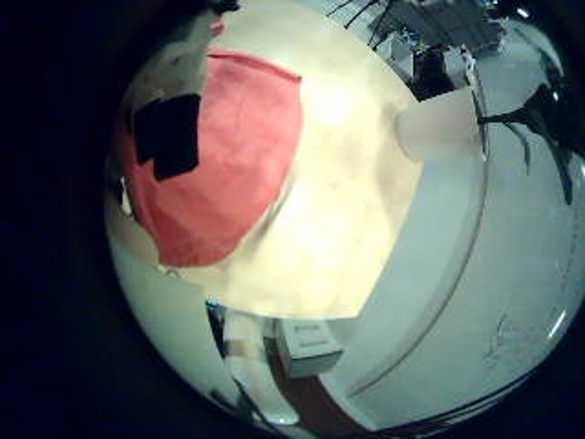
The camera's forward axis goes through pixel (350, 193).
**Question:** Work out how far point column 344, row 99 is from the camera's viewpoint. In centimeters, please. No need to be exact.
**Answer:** 27 centimeters

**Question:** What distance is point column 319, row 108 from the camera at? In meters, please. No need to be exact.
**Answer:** 0.24 meters

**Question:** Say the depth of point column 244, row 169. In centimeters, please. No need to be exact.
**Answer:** 19 centimeters

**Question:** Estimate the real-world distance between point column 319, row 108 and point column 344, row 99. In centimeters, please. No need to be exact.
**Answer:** 7 centimeters

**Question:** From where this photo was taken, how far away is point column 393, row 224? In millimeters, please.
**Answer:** 390 millimeters

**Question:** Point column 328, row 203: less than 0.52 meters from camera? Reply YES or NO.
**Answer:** YES

